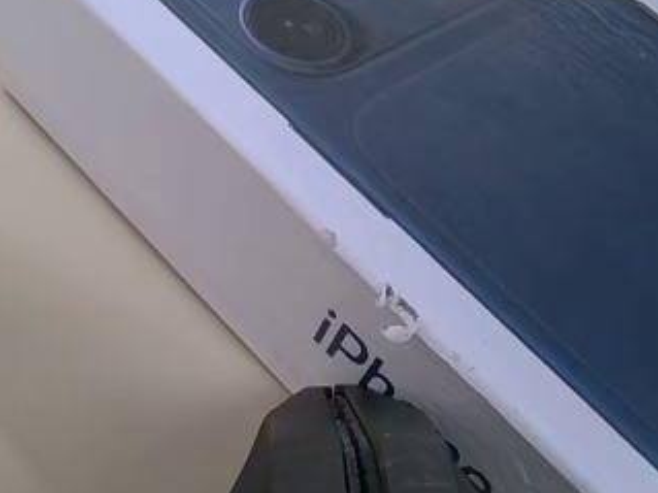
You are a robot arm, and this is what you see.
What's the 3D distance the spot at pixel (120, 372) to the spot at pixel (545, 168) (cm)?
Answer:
6.3
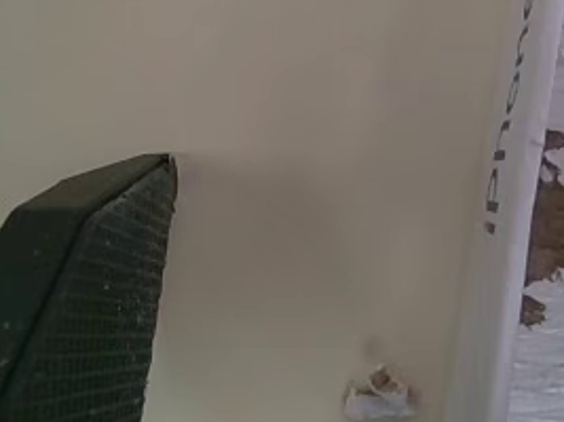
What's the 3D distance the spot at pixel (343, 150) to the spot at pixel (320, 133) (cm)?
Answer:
0.4
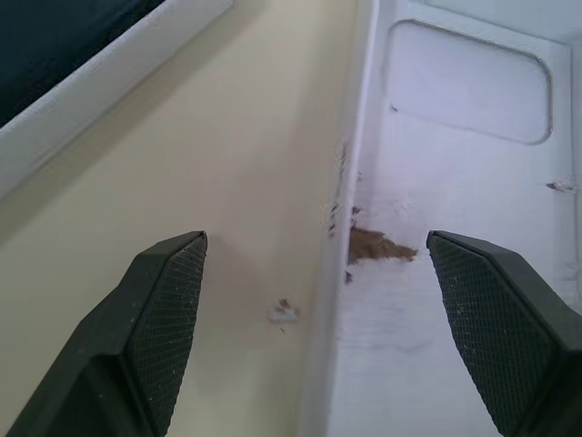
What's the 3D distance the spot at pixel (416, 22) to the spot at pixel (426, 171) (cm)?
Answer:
6.8
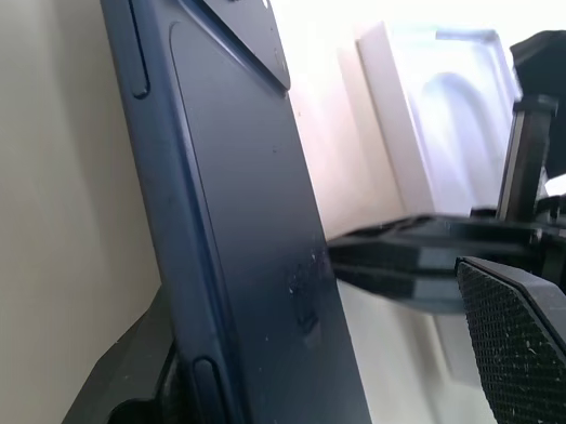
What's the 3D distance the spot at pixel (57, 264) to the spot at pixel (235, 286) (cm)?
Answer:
4.7
